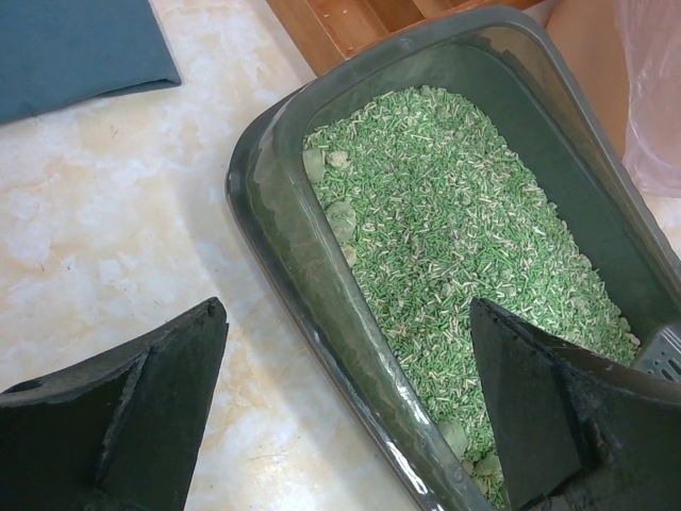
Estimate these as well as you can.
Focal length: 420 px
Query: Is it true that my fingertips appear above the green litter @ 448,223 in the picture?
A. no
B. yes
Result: A.
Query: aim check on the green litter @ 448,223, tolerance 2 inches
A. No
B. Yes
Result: A.
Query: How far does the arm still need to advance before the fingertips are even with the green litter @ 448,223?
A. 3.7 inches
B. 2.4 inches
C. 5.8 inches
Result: C.
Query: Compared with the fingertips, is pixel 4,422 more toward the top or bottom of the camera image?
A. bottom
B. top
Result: A.
